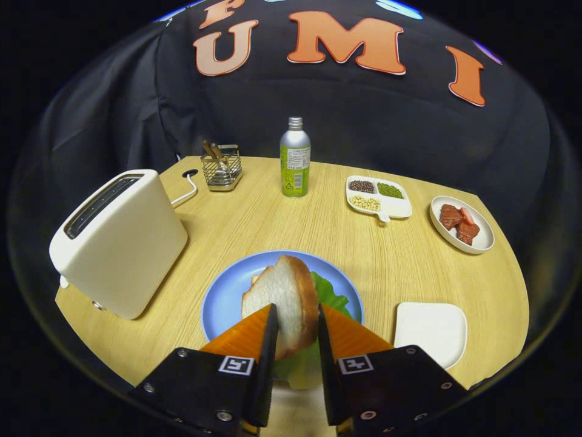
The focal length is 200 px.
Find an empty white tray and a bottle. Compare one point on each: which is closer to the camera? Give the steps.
Empty white tray: pixel (430, 331), depth ~ 20.1 cm
Bottle: pixel (294, 158), depth ~ 37.9 cm
Depths: 20.1 < 37.9
Closer to the camera: empty white tray
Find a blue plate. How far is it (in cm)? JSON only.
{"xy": [222, 303], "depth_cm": 23.0}
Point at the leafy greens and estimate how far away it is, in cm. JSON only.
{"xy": [331, 294], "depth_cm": 24.4}
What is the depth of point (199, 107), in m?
0.655
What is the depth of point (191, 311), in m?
0.234
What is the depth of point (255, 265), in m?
0.278
